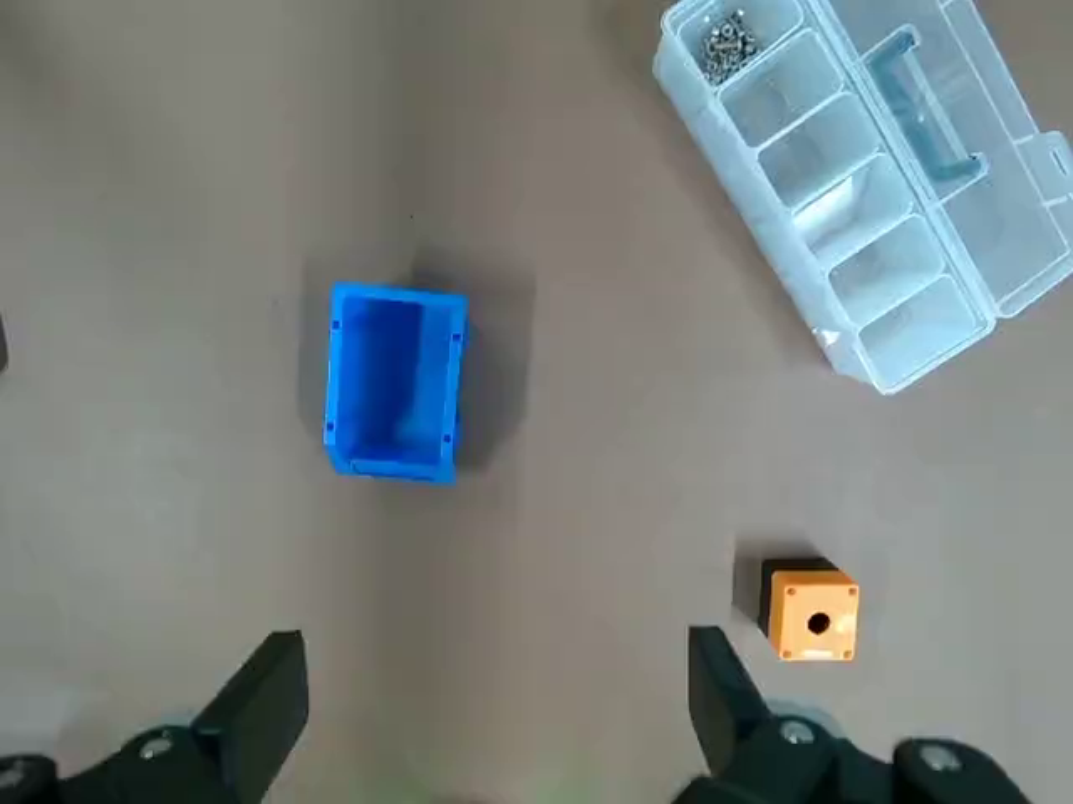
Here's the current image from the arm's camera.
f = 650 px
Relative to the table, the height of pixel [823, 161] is 2.2 centimetres.
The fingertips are 48.4 centimetres off the table.
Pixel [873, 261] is 1.9 centimetres above the table.
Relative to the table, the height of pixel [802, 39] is 8.8 centimetres.
